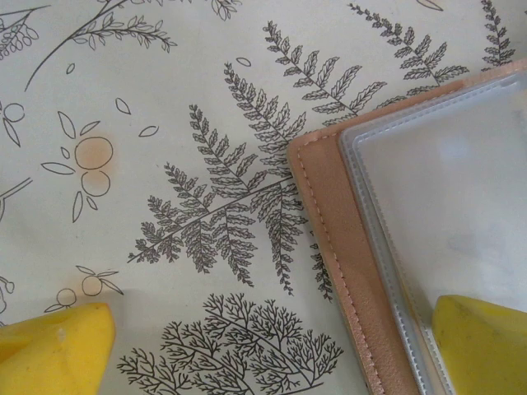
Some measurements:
TCP lateral offset to the floral table cover at pixel (152, 114) (centimeters; use signs: + is left): +4.0
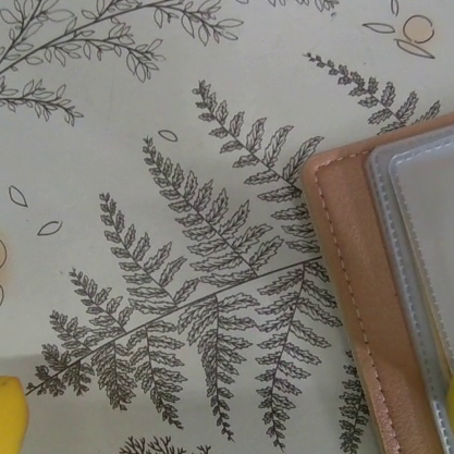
TCP lateral offset to the card holder at pixel (388, 291) (centimeters; use signs: + is left): -3.6
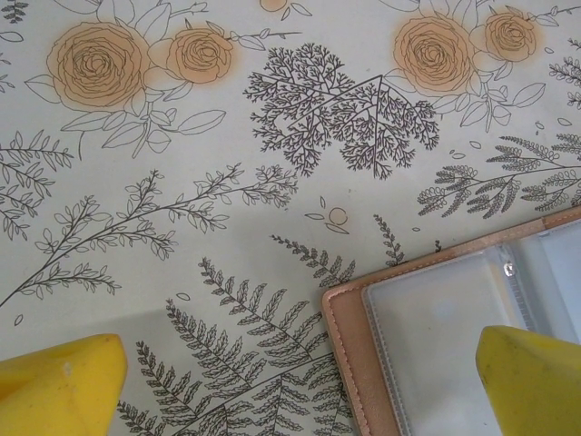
TCP lateral offset to the floral-print table cover at pixel (214, 161) (centimeters; positive means left): +3.4
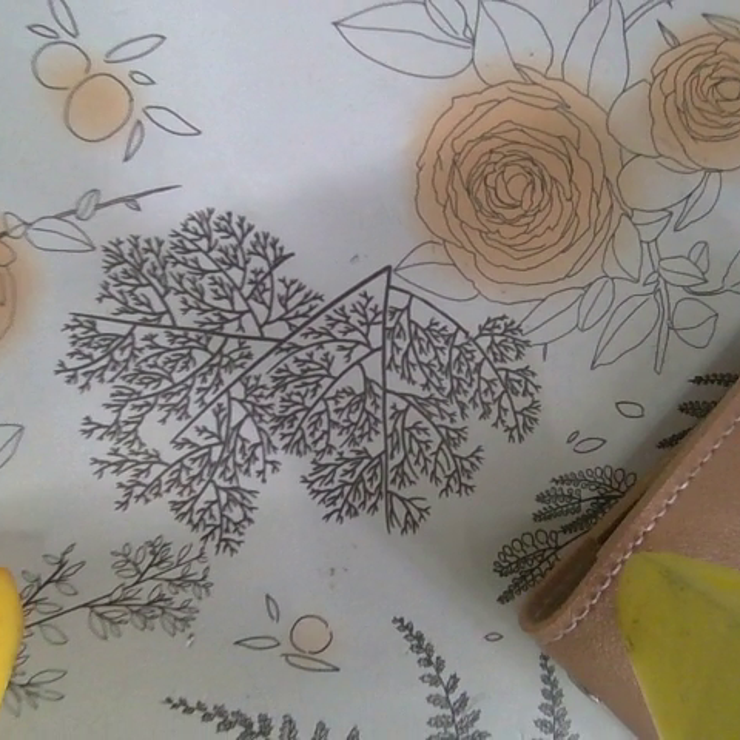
TCP lateral offset to the card holder at pixel (717, 504) (centimeters; use signs: + is left): -7.0
